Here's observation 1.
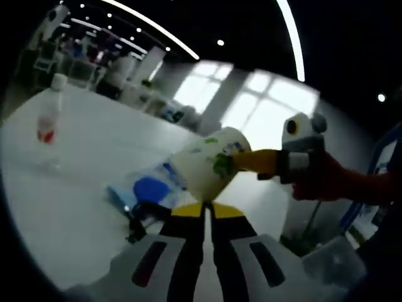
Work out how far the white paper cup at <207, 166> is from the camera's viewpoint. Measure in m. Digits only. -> 0.11
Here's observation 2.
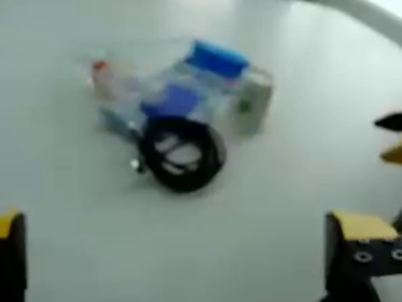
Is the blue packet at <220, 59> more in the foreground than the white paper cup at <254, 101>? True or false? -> False
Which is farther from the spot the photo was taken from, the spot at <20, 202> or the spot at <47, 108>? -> spot at <47, 108>
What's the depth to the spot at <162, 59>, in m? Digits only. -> 0.54
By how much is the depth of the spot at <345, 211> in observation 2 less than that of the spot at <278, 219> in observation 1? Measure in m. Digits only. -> 0.20
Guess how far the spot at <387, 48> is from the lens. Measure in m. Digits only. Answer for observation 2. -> 1.31
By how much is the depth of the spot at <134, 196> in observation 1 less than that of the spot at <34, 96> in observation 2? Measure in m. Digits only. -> 0.13
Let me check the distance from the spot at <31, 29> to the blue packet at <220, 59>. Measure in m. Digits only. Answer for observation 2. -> 0.41
